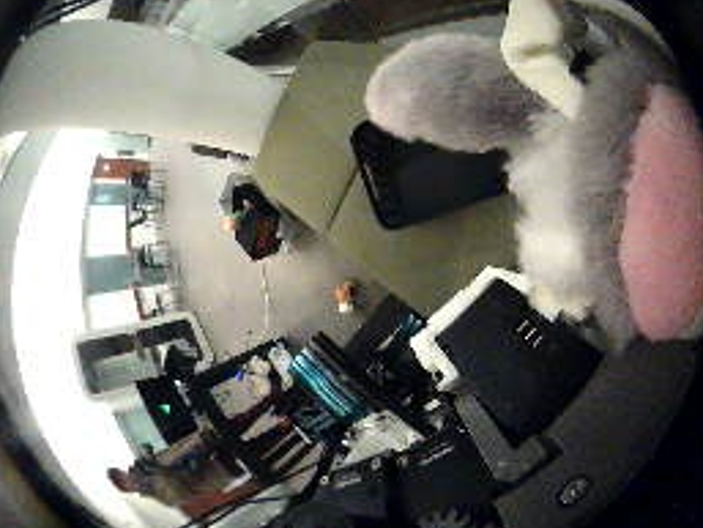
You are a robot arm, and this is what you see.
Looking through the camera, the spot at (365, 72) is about 0.54 meters away.
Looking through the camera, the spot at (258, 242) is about 1.18 meters away.
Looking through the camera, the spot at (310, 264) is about 1.41 meters away.
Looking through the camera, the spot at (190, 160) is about 2.53 meters away.
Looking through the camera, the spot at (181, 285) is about 3.25 meters away.
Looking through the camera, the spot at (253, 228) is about 1.25 meters away.
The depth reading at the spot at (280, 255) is 1.56 meters.
